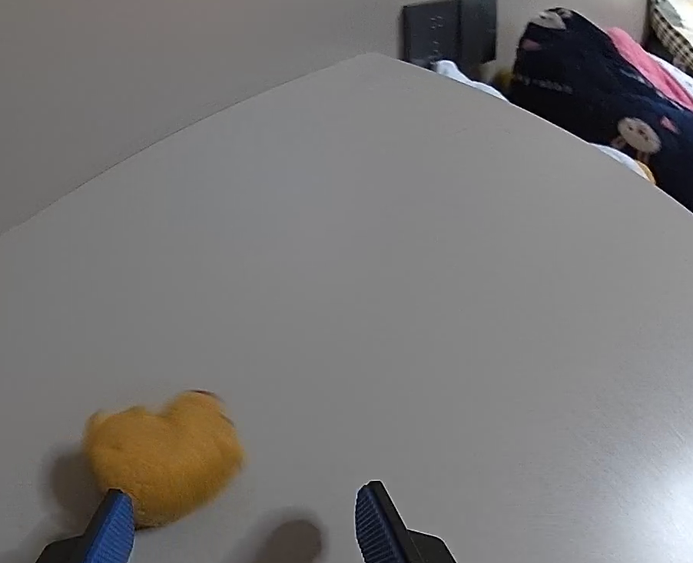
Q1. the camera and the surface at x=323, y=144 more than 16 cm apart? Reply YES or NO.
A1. YES.

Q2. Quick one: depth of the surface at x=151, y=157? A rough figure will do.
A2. 27 cm.

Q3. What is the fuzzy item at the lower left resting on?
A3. It is resting on a plain, light grey tabletop.

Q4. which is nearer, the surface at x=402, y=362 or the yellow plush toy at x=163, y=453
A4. The yellow plush toy at x=163, y=453.

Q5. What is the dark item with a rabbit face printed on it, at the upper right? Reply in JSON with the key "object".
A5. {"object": "dark printed fabric item"}

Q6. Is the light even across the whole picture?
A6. No, there is a bright glare at the lower right while the rest is fairly dim.

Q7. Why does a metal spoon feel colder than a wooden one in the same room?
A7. Metal conducts heat away from your hand faster than wood does, so it feels colder even at the same temperature.

